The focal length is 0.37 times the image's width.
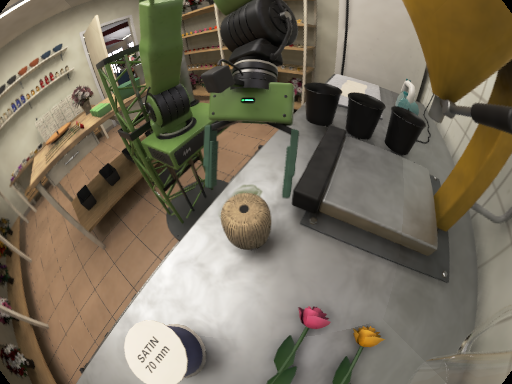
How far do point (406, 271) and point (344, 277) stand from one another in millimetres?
127

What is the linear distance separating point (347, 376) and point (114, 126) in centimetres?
429.5

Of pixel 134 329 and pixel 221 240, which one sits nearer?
pixel 134 329

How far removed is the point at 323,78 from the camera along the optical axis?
2.10m

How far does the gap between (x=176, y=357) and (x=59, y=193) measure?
10.942 feet

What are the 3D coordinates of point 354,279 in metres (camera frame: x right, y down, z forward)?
(0.154, 0.137, 0.245)

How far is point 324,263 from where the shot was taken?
0.885 ft

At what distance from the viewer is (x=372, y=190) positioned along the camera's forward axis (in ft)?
1.01

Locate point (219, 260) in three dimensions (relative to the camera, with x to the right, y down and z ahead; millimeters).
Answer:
(-59, 111, 286)

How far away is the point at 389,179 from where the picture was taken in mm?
321

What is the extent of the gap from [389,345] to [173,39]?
79.3cm

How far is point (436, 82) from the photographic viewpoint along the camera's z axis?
5.61 inches

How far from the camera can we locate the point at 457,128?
39.0cm

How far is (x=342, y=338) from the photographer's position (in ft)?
0.62

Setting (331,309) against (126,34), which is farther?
(126,34)

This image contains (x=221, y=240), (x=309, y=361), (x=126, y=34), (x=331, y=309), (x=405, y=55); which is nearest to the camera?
(x=309, y=361)

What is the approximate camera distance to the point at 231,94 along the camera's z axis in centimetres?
22.0

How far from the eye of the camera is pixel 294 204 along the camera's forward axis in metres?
0.33

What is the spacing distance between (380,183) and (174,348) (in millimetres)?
423

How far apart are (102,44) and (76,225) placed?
2386 mm

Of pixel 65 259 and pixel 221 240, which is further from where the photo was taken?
pixel 65 259

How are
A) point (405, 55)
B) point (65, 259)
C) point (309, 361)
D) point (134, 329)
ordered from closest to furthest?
point (134, 329)
point (309, 361)
point (405, 55)
point (65, 259)

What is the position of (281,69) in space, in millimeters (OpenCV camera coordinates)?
(310, -1487, 1937)
